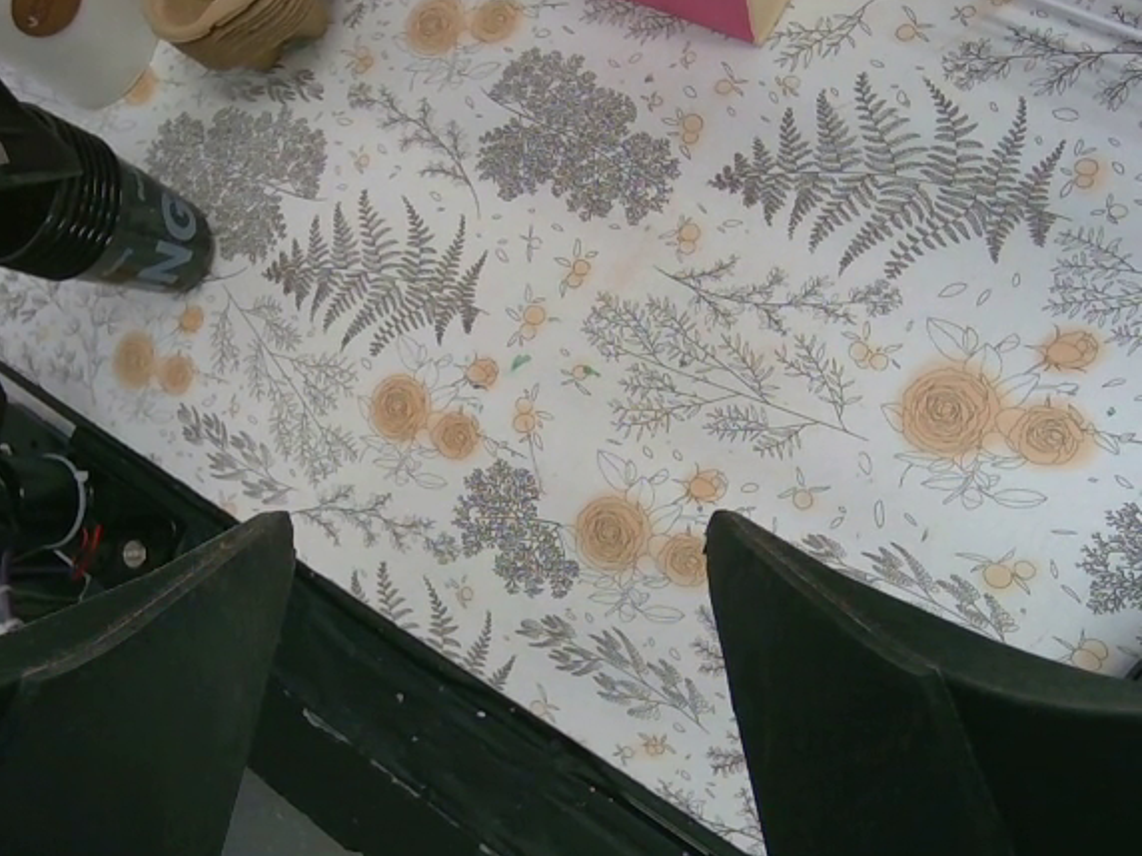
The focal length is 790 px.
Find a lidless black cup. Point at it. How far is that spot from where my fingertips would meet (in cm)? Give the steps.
Where the fingertips would meet: at (496, 531), depth ≈ 14.9 cm
Lidless black cup: at (110, 226), depth ≈ 43.8 cm
Forward = object depth - fingertip depth = 43.8 - 14.9 = 28.9 cm
Right of the fingertips ≈ -22.0 cm
Down from the fingertips ≈ -13.4 cm
Total distance = √(forward² + right² + down²) = √(28.9² + (-22.0)² + (-13.4)²) = 38.7 cm
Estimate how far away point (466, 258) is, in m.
0.462
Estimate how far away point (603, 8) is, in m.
0.443
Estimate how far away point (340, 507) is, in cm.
48.0
